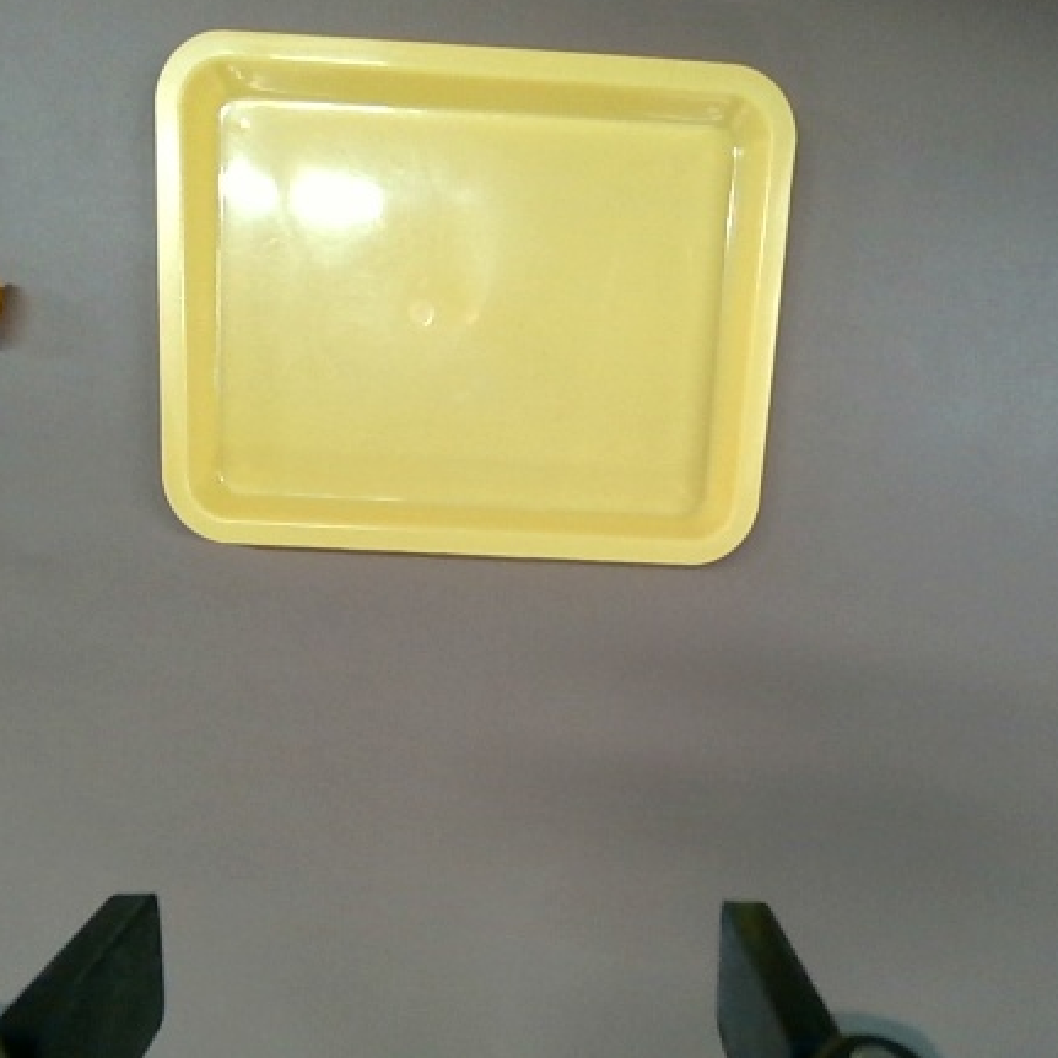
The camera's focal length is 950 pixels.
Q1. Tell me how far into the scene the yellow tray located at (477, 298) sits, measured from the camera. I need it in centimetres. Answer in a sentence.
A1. From where the picture was taken, the yellow tray located at (477, 298) is about 53.5 cm away.

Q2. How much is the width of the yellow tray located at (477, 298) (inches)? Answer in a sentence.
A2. Side to side, the width of the yellow tray located at (477, 298) is about 13.3 in.

